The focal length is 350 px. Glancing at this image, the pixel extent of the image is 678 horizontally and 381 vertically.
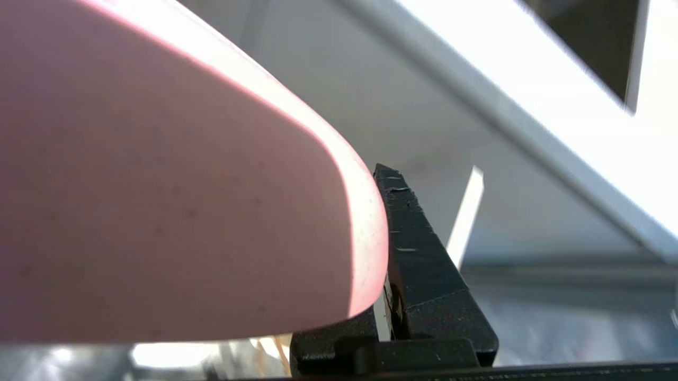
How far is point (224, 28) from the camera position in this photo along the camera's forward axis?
0.470m

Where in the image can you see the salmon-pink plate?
(159, 184)

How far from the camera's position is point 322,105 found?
52.6 cm

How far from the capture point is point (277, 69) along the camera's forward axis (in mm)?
499
